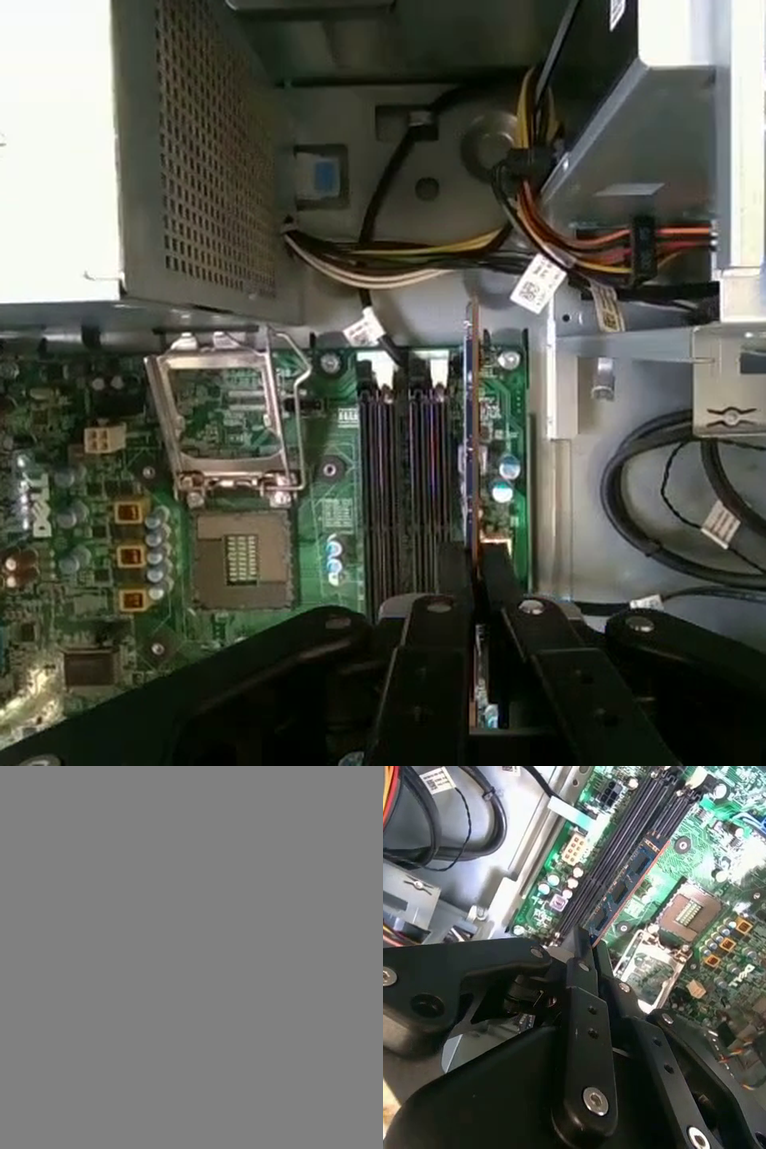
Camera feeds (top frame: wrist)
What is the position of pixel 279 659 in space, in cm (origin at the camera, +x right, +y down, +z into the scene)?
(-1.6, 4.3, 9.7)

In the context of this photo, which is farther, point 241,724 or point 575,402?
point 575,402

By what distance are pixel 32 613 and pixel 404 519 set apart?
0.16 m

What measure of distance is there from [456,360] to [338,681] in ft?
0.53

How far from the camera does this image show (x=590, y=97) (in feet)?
0.47

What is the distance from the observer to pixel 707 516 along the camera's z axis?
0.859ft

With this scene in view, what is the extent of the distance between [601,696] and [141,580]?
229mm

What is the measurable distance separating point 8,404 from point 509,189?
216mm

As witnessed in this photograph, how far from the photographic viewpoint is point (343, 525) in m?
0.26

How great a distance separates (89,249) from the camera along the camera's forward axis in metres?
0.12

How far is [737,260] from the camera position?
10.2 cm

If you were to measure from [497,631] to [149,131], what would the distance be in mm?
119

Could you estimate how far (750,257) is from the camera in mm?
102

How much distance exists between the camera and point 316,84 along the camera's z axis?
26.1 centimetres

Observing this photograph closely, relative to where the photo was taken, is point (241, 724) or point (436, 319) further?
point (436, 319)

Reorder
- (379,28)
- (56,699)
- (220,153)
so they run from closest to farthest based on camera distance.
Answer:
1. (220,153)
2. (379,28)
3. (56,699)

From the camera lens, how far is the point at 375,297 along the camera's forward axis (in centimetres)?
26.3

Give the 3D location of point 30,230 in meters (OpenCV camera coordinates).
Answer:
(-0.062, -0.027, 0.116)

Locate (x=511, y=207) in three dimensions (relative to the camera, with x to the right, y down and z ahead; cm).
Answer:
(4.1, -5.6, 19.8)

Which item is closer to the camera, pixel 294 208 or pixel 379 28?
pixel 379 28

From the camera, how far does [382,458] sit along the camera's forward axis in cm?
25.3

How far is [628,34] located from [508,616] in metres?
0.11

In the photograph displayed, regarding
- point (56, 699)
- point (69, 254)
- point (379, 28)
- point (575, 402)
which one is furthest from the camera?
point (56, 699)
